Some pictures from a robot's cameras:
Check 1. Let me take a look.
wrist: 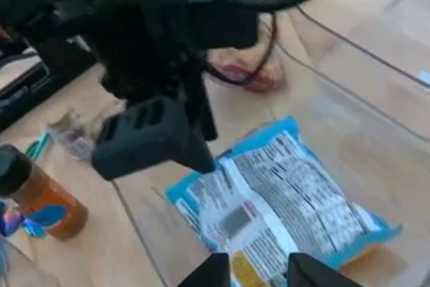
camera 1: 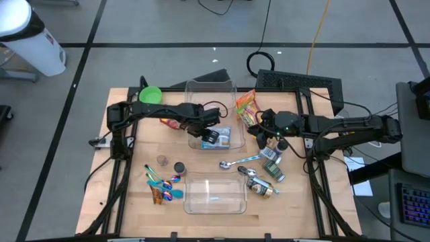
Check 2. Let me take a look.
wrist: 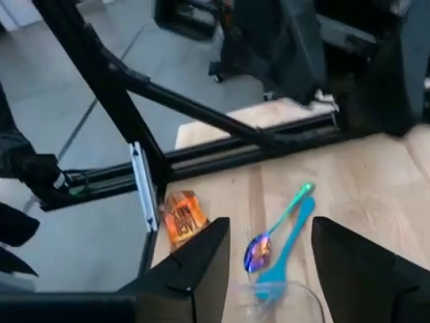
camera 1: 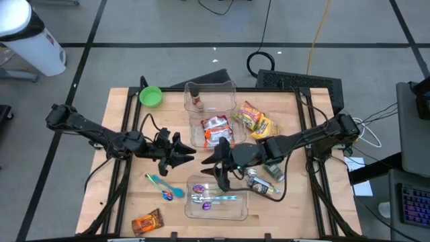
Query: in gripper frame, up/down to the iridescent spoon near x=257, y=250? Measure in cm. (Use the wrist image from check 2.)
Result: Down by 19.2 cm
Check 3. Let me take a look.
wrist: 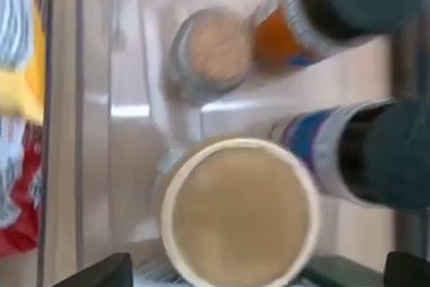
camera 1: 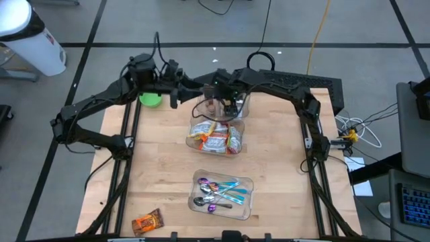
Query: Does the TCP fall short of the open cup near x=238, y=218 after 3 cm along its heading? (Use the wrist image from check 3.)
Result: Yes
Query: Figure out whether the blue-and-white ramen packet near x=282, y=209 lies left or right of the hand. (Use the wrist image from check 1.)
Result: Right
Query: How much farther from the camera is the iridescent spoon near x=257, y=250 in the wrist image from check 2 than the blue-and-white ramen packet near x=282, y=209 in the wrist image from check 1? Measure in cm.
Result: 12.9 cm
